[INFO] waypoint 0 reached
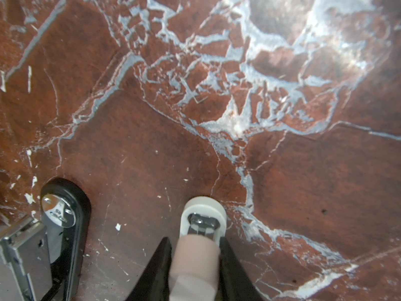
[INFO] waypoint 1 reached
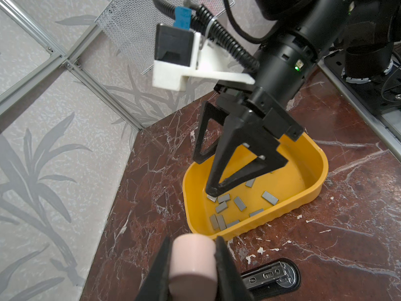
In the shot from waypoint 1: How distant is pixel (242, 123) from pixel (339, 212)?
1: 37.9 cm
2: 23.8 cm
2
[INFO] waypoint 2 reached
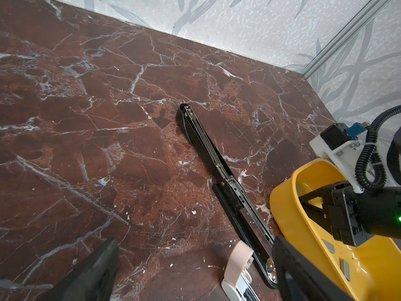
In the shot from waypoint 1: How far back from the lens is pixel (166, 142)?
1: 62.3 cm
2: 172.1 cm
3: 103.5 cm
1
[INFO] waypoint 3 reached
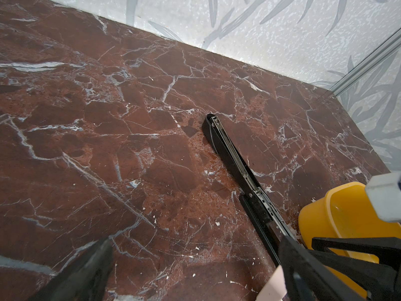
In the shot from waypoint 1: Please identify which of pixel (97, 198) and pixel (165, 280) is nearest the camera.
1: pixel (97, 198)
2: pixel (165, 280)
2
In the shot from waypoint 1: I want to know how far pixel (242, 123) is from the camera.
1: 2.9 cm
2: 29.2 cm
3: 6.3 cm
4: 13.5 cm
4
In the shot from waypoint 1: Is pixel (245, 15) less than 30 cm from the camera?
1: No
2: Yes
1
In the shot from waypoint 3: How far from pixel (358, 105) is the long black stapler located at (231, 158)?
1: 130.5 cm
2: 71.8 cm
2
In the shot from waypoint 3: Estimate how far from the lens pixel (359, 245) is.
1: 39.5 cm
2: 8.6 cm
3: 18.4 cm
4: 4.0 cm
3
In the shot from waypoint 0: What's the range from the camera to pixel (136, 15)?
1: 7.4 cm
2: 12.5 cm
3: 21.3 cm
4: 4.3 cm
1
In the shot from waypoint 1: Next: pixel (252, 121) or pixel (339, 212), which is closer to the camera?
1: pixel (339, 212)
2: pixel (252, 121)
2
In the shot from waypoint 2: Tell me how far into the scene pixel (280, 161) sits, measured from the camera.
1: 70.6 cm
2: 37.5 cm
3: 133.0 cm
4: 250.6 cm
2
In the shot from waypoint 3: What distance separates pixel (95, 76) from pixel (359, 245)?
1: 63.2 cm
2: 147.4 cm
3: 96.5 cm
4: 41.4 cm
4
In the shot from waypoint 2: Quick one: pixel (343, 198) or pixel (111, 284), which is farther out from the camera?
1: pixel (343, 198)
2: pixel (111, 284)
1
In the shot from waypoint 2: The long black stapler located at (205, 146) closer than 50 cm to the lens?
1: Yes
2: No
1
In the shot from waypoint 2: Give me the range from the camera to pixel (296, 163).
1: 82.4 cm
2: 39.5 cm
2
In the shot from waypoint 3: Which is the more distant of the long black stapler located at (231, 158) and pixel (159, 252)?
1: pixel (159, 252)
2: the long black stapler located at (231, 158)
2
